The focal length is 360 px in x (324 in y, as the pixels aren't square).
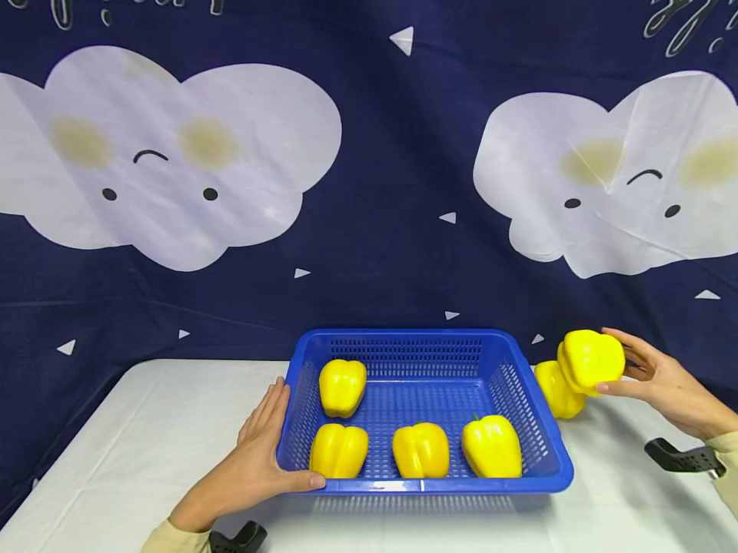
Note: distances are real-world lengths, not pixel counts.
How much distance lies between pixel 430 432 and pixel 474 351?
0.19 metres

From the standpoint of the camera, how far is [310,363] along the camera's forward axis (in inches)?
22.41

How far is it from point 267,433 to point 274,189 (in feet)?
1.06

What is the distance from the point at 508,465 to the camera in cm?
44.9

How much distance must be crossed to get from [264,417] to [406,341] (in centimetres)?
25.2

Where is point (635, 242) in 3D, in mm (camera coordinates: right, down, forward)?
(356, -51, 476)

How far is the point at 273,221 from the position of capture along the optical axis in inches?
18.86

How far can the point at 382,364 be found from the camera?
62.0 centimetres

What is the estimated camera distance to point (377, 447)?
1.729 feet

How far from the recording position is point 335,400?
21.12 inches

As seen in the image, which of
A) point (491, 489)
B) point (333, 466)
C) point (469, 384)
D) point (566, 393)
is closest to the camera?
point (491, 489)

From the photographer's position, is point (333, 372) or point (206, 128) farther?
point (333, 372)

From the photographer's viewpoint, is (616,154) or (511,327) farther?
(511,327)

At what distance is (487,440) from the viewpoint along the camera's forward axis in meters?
0.47

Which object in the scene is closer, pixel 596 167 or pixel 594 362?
pixel 596 167

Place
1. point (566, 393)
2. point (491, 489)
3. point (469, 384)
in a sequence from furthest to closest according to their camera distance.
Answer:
1. point (469, 384)
2. point (566, 393)
3. point (491, 489)

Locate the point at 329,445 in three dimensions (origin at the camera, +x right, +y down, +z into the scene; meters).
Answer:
(-0.050, 0.239, 0.459)

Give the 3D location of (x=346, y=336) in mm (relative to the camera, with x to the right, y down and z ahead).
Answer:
(-37, 110, 599)

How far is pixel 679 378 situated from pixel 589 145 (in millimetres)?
311

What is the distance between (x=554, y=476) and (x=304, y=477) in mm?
273

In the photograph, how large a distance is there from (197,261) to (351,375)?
0.30 m

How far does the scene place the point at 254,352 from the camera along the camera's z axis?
2.198ft

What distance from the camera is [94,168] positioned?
445mm
